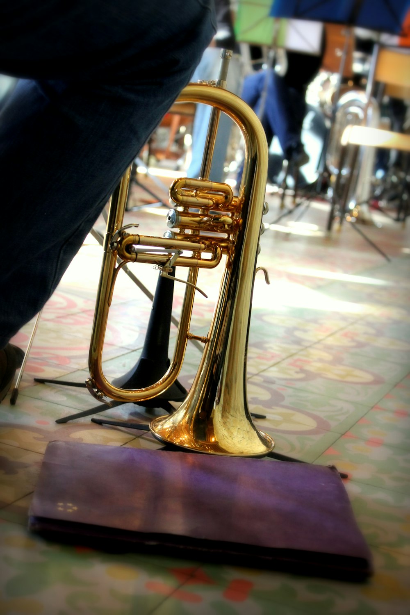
please estimate depth for the instrument stand at pixel (174, 447)
(in feet) Digits only.
=> 4.1
Checking: how far is the brass flugelhorn from my camera right now (feet)? Digits only.
=> 4.0
Compute the depth of the purple fabric case in camera coordinates. (in feet) Digits only.
=> 3.6
The brass flugelhorn at pixel (195, 249) and the instrument stand at pixel (174, 447): distance (feet)? Digits only.
=> 0.8
Report the depth value at point (273, 524). (in feet) Digits only.
=> 3.6
Does the camera see point (124, 507) from a shorter distance than point (236, 209)? Return a boolean.
=> true
The purple fabric case at pixel (201, 508) is how far from point (236, 209) (feet)? Digits only.
=> 1.2
